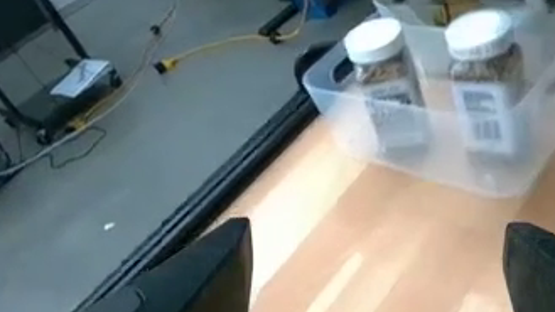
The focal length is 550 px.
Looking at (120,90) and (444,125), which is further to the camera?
(120,90)

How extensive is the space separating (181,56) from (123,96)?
0.48 metres

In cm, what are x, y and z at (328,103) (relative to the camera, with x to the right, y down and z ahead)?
(4.4, -4.5, 46.7)

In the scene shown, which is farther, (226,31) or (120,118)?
(226,31)

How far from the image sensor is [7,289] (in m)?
2.35

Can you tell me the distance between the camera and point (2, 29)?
3.82m

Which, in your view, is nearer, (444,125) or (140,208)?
(444,125)

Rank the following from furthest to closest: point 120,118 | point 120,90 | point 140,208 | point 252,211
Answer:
point 120,90 > point 120,118 > point 140,208 > point 252,211

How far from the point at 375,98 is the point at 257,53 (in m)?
2.90

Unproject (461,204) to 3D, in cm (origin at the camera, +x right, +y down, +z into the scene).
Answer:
(14.0, 3.7, 40.8)

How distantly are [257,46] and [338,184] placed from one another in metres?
2.98

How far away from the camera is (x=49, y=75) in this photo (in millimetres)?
3885

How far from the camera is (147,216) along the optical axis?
93.53 inches

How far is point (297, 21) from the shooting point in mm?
3453

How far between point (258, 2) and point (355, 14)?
3.298 ft

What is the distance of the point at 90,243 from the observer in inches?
93.79

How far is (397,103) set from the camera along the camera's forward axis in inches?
16.07

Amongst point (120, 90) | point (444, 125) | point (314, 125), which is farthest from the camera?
point (120, 90)

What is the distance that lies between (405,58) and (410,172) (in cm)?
9.7

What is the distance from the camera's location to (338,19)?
3208mm

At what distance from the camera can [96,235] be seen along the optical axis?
2407mm

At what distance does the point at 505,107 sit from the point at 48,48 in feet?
14.94

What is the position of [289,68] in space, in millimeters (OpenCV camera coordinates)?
(68, -477, 2968)
